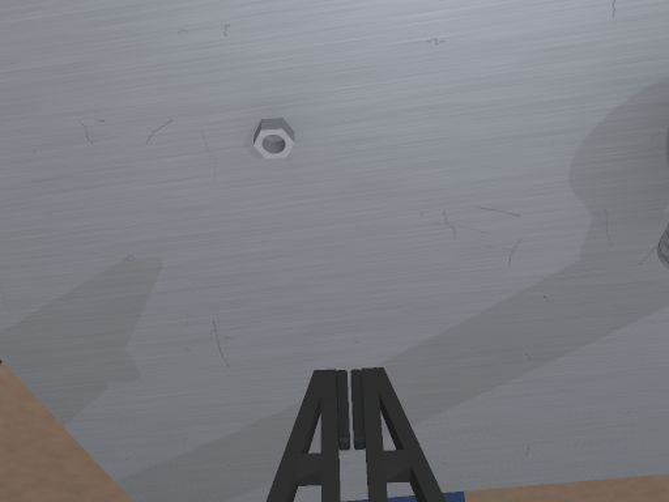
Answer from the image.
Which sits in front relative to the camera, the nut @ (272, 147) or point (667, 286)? The nut @ (272, 147).
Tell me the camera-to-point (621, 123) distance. Approx. 23.5 cm.
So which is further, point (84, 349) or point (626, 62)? Point (84, 349).
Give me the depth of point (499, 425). Approx. 40.4 cm.
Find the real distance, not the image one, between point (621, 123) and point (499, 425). Approx. 23.0 cm.
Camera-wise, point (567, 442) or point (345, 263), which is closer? Point (345, 263).
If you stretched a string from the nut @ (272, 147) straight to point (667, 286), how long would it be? Approx. 20.3 cm.
